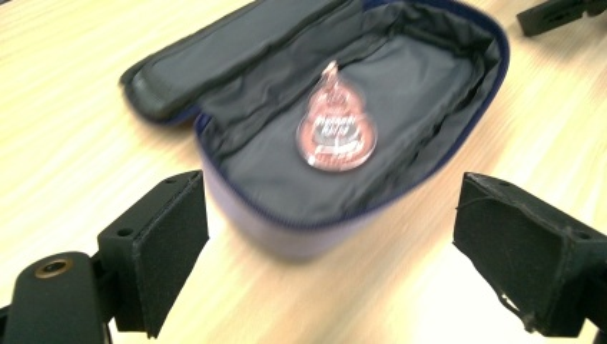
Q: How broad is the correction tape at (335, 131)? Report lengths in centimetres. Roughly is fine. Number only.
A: 5
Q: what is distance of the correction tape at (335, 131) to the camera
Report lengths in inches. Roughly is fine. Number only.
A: 9
